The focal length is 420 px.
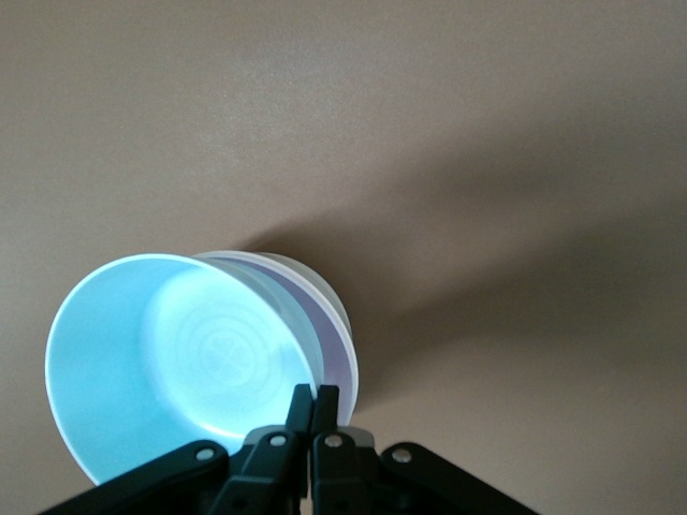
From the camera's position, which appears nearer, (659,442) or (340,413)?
(340,413)

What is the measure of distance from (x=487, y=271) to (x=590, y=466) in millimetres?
135

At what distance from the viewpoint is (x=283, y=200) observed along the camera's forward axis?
0.743 ft

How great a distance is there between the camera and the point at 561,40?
0.187m

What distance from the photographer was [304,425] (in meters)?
0.129

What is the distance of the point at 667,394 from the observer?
22.2cm

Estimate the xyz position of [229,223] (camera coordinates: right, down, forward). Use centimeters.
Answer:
(-6.6, -2.0, 23.5)

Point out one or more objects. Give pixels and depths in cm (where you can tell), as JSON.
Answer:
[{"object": "white bowl", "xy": [280, 269], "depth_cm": 21.0}, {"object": "pink bowl", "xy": [327, 343]}]

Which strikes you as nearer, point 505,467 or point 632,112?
point 632,112

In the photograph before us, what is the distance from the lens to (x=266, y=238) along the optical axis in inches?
9.21

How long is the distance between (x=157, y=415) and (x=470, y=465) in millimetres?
183

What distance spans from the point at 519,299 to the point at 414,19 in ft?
0.491

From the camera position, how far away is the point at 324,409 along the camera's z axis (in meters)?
0.138

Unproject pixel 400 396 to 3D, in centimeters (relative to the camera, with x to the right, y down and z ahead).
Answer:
(3.3, 8.2, 24.8)

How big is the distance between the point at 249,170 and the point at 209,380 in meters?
0.111

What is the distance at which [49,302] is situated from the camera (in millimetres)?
269

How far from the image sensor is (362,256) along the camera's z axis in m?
0.229

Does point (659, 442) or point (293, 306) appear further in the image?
point (659, 442)
